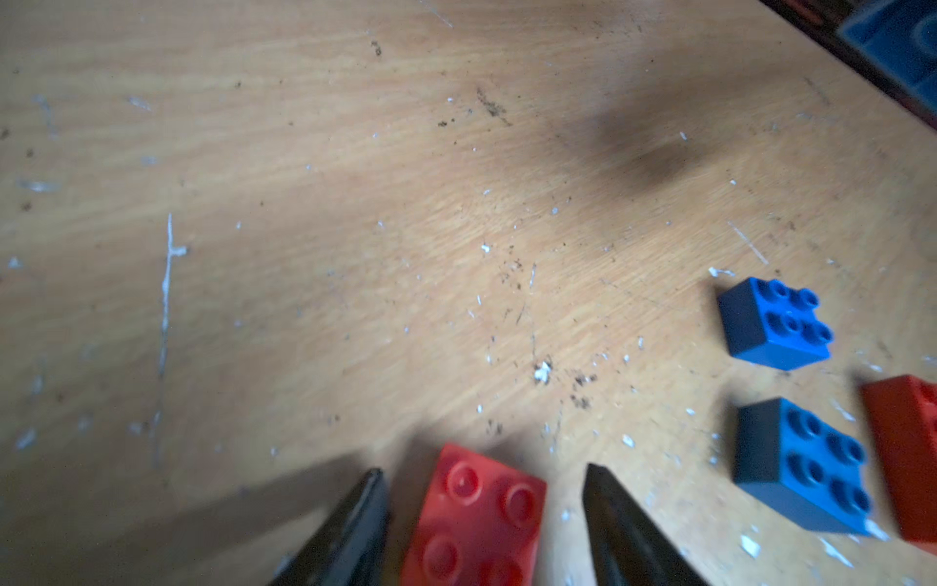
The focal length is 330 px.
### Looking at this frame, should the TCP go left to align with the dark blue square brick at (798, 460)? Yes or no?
no

